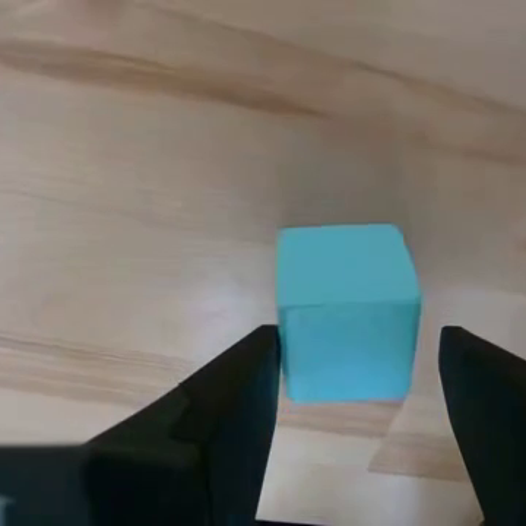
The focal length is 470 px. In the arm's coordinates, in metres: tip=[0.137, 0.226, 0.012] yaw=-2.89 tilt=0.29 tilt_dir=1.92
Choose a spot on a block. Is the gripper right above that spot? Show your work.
Block: at (347, 310)
Going straight down, the gripper lands at: (365, 339)
Gap right in the image ≈ -0.006 m
Gap up in the image ≈ 0.018 m
Image right, in the arm's axes = (cos(yaw), sin(yaw)) = (cos(-2.89), sin(-2.89)) = (-0.969, -0.249)
Image up, in the arm's axes = (-sin(yaw), cos(yaw)) = (0.249, -0.969)
Move = gap right · image right + gap up · image up = -0.006 · (-0.969, -0.249) + 0.018 · (0.249, -0.969) = (0.010, -0.016) m
Target = tip + move = (0.137, 0.226) + (0.010, -0.016) = (0.147, 0.210) m
Distance to move = √(0.010² + (-0.016)²) = 0.019 m
Lined up (within 0.02 m)? 0.019 < 0.02, so yes
